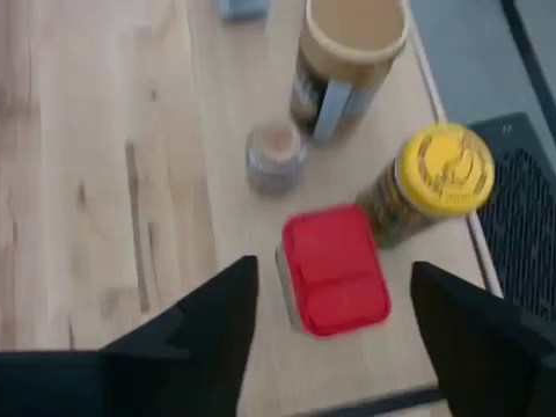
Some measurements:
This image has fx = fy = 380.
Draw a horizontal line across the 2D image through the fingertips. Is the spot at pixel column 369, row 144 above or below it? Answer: Above.
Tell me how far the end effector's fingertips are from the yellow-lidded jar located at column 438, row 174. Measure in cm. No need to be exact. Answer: 10 centimetres.
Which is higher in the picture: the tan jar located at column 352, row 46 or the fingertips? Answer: The tan jar located at column 352, row 46.
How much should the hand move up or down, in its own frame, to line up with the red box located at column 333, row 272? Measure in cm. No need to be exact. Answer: 4 centimetres down.
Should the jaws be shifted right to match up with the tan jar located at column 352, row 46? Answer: Yes.
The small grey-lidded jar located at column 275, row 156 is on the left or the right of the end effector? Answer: Left.
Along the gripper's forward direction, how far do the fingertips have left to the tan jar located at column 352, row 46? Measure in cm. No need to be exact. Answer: 12 centimetres.
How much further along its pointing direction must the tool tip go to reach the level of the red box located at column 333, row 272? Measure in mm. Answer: 73 millimetres.
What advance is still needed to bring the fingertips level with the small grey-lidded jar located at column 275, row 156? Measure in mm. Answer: 132 millimetres.
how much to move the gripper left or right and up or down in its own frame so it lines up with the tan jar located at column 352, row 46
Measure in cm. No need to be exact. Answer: 2 centimetres right / 7 centimetres up.
